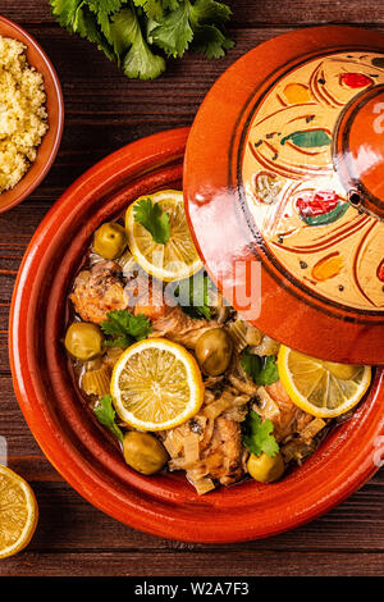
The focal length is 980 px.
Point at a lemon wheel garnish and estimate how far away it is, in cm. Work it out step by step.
Position in the image: (321, 383)
Endpoints: (279, 370), (362, 395)
Apparent size = √((362 − 279)² + (395 − 370)²) = 87 px
Real size ≈ 5.3 cm
Distance = focal length × real size ÷ apparent size = 980 × 5.3 ÷ 87 = 59.7 cm
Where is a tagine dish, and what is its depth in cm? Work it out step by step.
Position in the image: (192, 361)
Endpoints: (85, 256), (295, 464)
Apparent size = √((295 − 85)² + (464 − 256)²) = 296 px
Real size ≈ 18.0 cm
Distance = focal length × real size ÷ apparent size = 980 × 18.0 ÷ 296 = 59.6 cm
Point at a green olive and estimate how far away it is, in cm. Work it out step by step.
Position in the image: (214, 351)
Endpoints: (210, 375), (216, 328)
Apparent size = √((216 − 210)² + (375 − 328)²) = 47 px
Real size ≈ 2.9 cm
Distance = focal length × real size ÷ apparent size = 980 × 2.9 ÷ 47 = 60.5 cm
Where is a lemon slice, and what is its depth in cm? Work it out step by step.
Position in the image: (156, 384)
Endpoints: (114, 404), (199, 368)
Apparent size = √((199 − 114)² + (404 − 368)²) = 92 px
Real size ≈ 5.5 cm
Distance = focal length × real size ÷ apparent size = 980 × 5.5 ÷ 92 = 58.6 cm
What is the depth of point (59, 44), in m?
0.64
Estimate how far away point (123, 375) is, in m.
0.59
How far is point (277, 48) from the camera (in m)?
0.51
